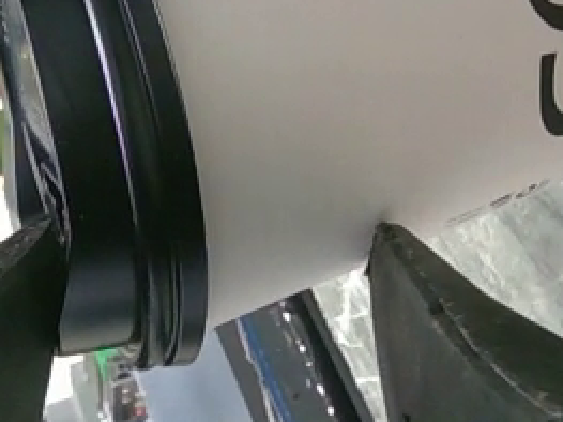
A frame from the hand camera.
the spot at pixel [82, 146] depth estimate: 0.115 meters.
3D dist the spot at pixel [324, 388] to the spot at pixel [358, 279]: 0.082 meters.
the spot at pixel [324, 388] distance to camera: 0.387 meters.
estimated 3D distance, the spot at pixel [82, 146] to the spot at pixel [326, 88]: 0.038 meters.
